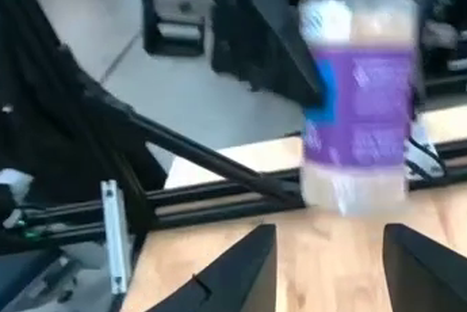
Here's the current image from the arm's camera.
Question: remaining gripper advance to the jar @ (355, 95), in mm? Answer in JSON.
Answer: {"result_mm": 76}

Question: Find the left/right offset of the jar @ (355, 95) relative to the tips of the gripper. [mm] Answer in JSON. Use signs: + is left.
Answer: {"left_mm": -16}

